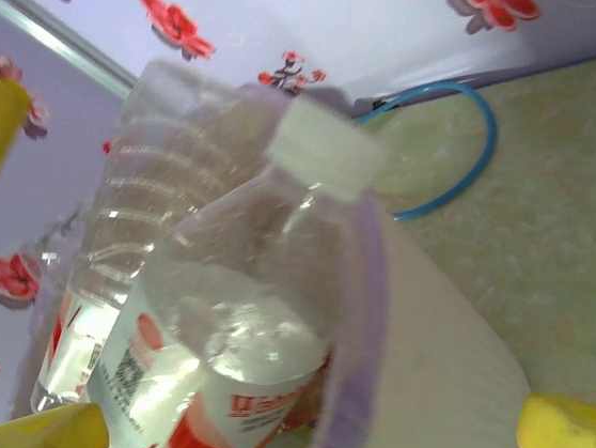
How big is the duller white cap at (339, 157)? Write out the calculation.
Real span ≈ 3.3 cm
Edges: (278, 126), (375, 175)
Span in the image = sqrt((375 - 278)^2 + (175 - 126)^2) = 109 px
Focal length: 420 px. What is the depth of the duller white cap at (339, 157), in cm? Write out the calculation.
Depth = focal length * real span / span in the image = 420 * 3.3 / 109 = 12.7 cm
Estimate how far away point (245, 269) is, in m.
0.126
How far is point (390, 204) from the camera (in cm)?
51.9
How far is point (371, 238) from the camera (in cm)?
13.9
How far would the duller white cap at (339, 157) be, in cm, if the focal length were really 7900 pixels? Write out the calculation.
Depth = focal length * real span / span in the image = 7900 * 3.3 / 109 = 239.2 cm
